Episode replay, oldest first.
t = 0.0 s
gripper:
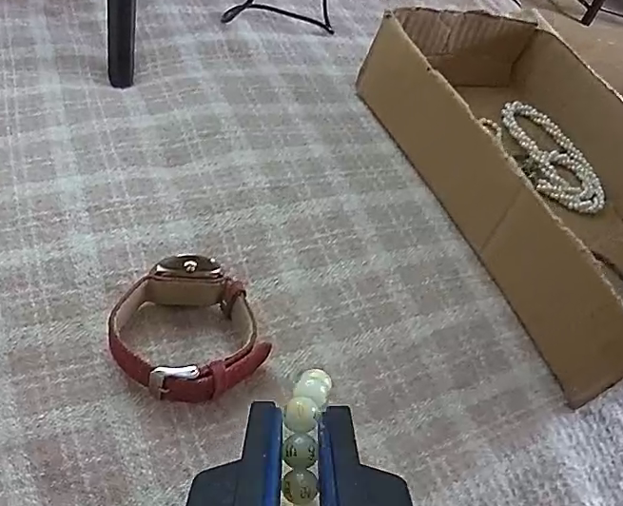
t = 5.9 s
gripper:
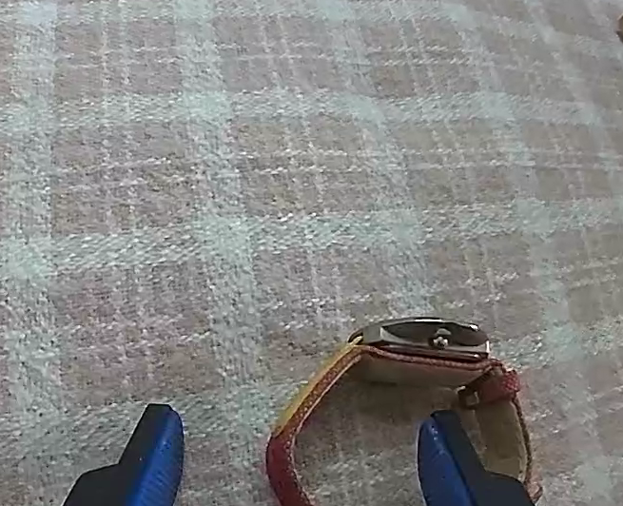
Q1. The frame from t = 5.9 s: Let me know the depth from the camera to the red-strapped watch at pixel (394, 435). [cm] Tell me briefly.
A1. Roughly 13.4 centimetres from the viewpoint.

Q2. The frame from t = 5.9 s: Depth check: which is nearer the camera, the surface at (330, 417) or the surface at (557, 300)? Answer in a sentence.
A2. The surface at (330, 417) is nearer.

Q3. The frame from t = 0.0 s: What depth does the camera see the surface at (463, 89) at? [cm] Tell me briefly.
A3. Roughly 42.9 centimetres.

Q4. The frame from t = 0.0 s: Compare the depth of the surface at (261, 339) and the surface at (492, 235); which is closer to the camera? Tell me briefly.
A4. Looks like the surface at (261, 339).

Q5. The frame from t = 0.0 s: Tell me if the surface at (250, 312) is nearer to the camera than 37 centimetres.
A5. yes

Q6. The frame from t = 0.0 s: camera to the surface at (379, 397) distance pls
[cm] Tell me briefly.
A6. Maybe 24.9 centimetres.

